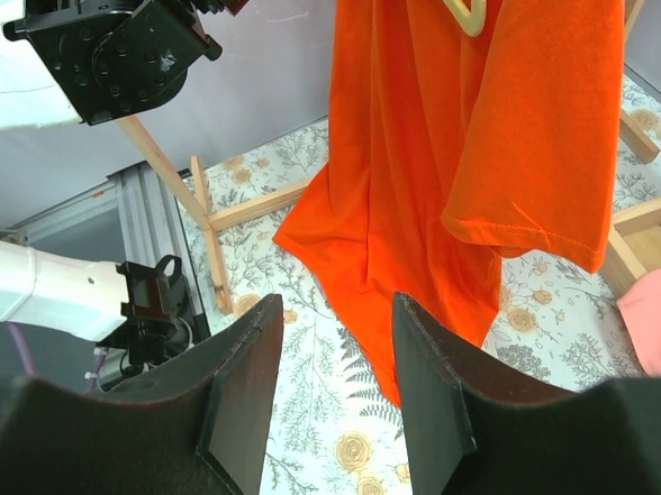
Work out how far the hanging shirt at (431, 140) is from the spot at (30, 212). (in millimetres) They're about 650 mm apart.
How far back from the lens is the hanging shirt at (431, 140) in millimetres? It's roughly 418 mm from the lens.
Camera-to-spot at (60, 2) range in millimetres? Roughly 216 mm.
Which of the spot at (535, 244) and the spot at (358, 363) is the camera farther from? Probably the spot at (358, 363).
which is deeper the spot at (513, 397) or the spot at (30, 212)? Looks like the spot at (30, 212).
